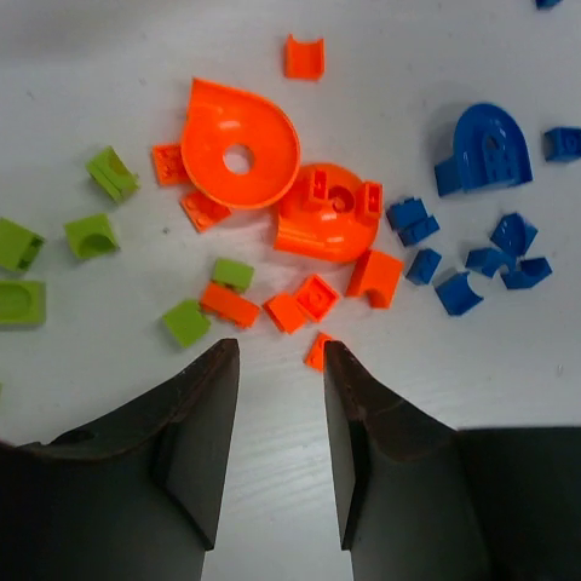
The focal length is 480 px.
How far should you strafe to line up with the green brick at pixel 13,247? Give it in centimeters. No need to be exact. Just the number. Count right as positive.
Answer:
-10
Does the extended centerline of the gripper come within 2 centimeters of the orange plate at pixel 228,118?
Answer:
no
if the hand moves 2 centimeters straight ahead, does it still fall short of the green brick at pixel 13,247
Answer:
yes
